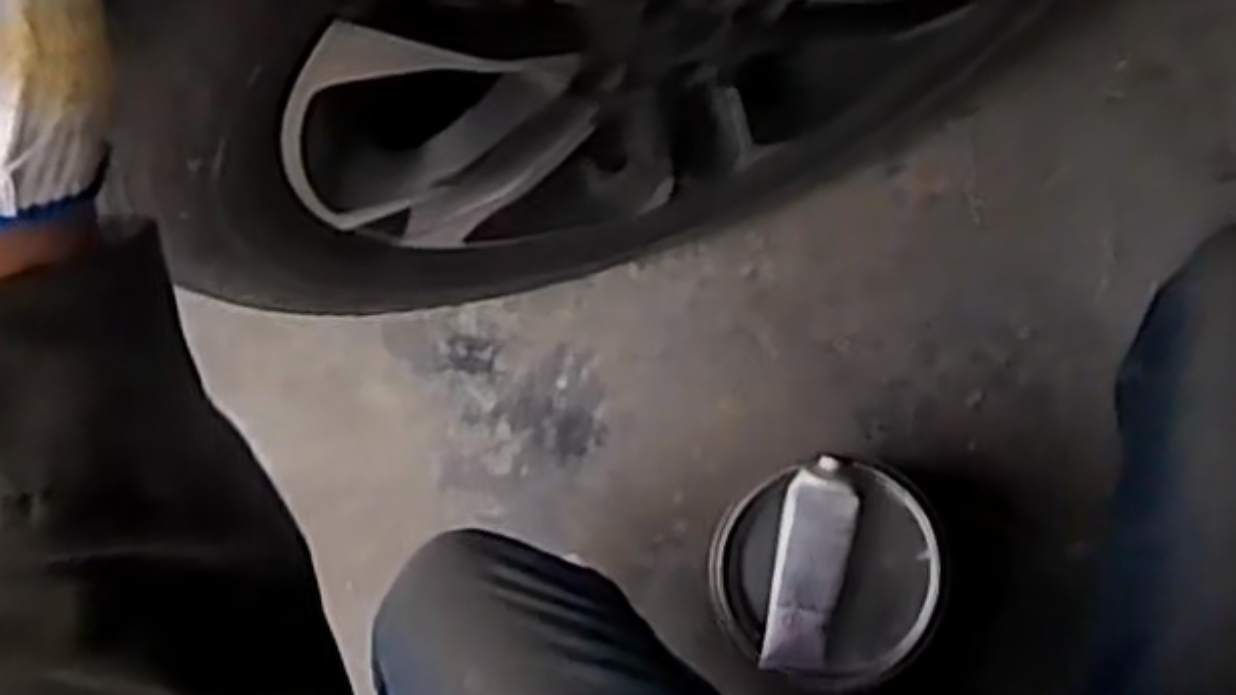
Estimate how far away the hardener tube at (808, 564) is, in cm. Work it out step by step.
Edge pixels: (829, 456), (786, 673)
Real span ~ 14.2 cm
Span in pixels = sqrt((829 - 786)**2 + (673 - 456)**2) = 221 px
Focal length ~ 1280 px
Distance from the camera = focal length * real span / span in pixels = 1280 * 14.2 / 221 = 82.2 cm
